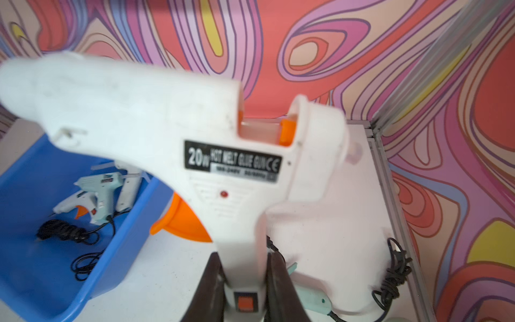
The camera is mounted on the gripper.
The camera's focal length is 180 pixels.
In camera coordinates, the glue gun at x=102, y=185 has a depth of 43.0 cm.
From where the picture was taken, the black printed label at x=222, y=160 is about 5.1 cm away.
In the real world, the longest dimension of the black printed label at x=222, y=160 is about 2.7 cm.
